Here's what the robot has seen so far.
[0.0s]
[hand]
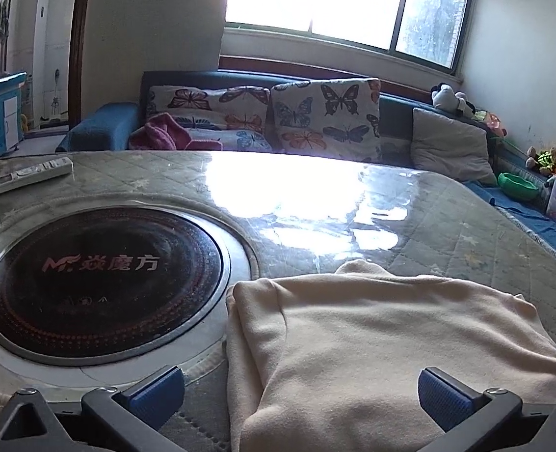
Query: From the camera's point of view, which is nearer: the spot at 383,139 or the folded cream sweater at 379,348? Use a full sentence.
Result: Between the spot at 383,139 and the folded cream sweater at 379,348, the lens is nearest to the folded cream sweater at 379,348.
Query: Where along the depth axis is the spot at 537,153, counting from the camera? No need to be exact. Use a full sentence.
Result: The depth at the spot at 537,153 is 210 cm.
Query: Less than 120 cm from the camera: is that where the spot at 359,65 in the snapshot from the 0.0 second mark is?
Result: no
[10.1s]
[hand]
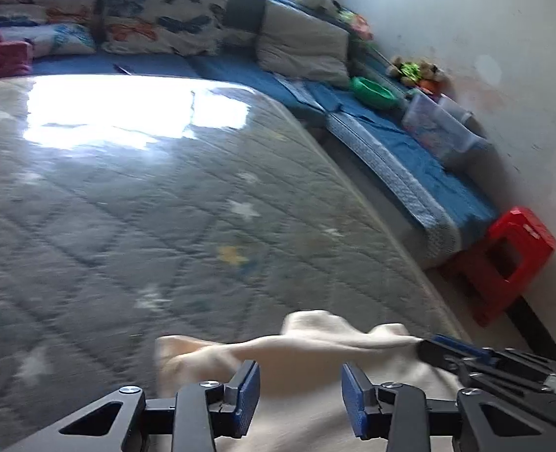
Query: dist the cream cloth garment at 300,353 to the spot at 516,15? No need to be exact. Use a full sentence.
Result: The 3D distance between the cream cloth garment at 300,353 and the spot at 516,15 comes to 231 cm.
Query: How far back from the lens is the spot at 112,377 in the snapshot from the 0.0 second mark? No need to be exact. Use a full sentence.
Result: The spot at 112,377 in the snapshot from the 0.0 second mark lies at roughly 20 cm from the camera.
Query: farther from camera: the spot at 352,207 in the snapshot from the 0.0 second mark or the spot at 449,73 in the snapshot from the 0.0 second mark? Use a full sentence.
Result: Comparing the spot at 449,73 in the snapshot from the 0.0 second mark and the spot at 352,207 in the snapshot from the 0.0 second mark, the more distant object is the spot at 449,73 in the snapshot from the 0.0 second mark.
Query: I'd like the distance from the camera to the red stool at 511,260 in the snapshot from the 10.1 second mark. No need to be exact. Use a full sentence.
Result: Relative to the camera, the red stool at 511,260 in the snapshot from the 10.1 second mark sits at a depth of 152 cm.
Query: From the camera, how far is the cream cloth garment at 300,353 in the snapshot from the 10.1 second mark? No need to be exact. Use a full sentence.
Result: The estimated depth of the cream cloth garment at 300,353 in the snapshot from the 10.1 second mark from the camera is 20 cm.
